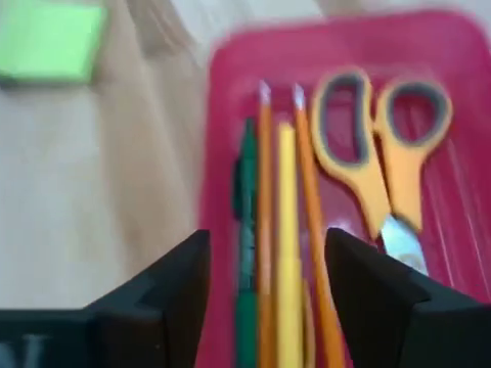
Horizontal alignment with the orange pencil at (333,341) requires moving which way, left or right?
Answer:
Right.
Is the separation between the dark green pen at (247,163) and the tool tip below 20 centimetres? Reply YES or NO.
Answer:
YES.
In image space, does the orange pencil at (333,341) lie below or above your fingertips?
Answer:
Below.
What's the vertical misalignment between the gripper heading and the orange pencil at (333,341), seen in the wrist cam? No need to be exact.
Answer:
Down by 6 centimetres.
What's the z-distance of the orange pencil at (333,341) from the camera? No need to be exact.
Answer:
14 centimetres.
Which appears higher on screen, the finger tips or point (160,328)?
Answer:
The finger tips.
